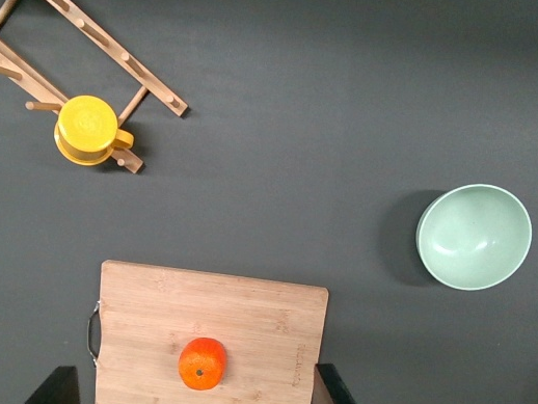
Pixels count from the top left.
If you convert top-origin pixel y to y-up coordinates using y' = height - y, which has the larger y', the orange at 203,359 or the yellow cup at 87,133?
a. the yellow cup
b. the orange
a. the yellow cup
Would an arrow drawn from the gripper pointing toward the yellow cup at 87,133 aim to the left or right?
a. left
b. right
a. left
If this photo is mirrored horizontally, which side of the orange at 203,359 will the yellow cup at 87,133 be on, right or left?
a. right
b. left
a. right
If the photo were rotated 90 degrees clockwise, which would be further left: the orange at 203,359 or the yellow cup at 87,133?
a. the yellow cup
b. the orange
b. the orange
